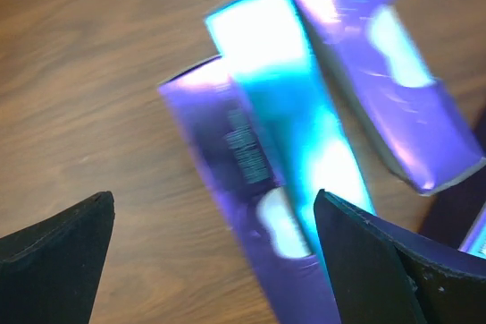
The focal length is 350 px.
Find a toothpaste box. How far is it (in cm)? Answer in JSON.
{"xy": [205, 102], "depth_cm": 19.5}
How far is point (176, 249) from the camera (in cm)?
27.2
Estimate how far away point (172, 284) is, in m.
0.279
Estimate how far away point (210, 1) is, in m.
0.230
